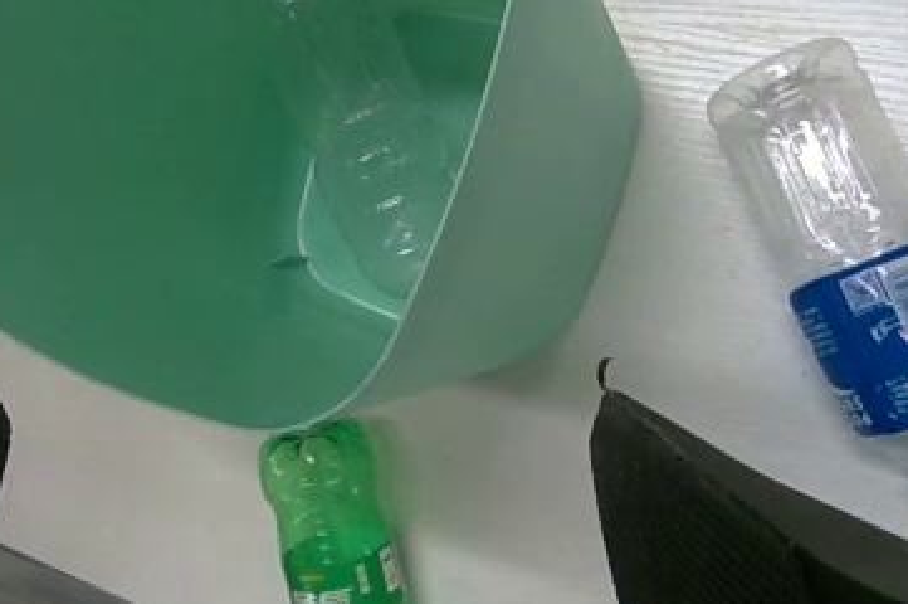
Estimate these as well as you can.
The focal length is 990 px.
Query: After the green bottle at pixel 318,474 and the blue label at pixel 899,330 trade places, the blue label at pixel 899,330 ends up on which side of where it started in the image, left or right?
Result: left
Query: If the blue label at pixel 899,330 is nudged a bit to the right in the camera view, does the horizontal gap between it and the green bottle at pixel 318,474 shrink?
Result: no
